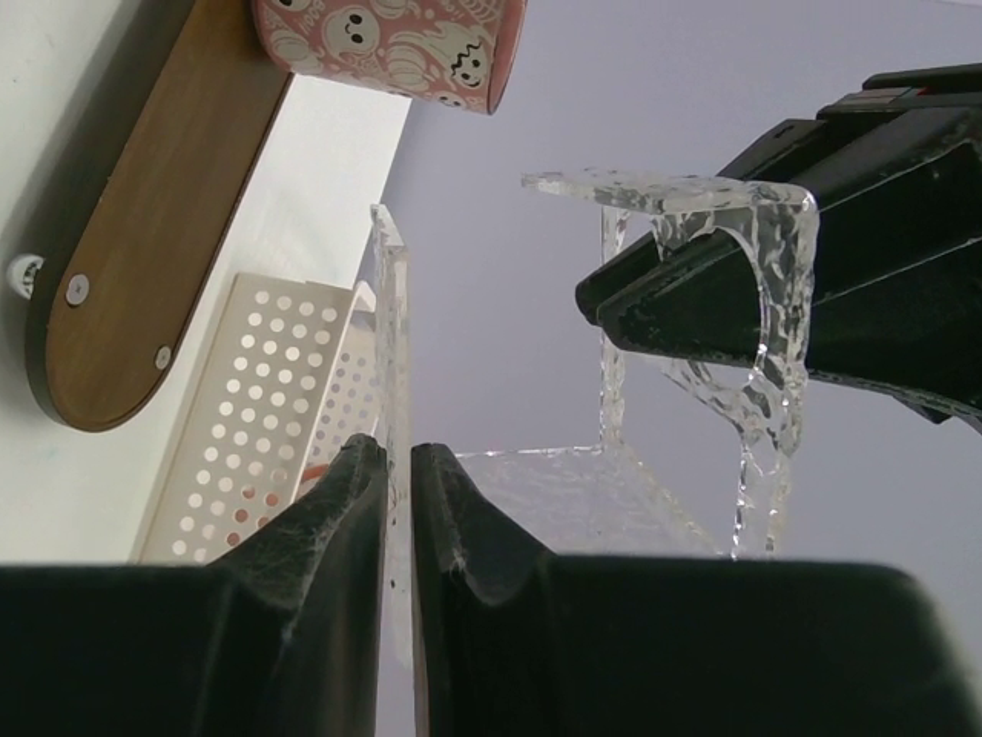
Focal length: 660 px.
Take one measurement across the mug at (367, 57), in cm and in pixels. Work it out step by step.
True size ≈ 11.9 cm
Edges: (270, 57), (513, 57)
Size in the image = 513 − 270 = 243 px
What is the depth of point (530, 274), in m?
0.726
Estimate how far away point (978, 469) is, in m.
0.641
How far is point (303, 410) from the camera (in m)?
0.406
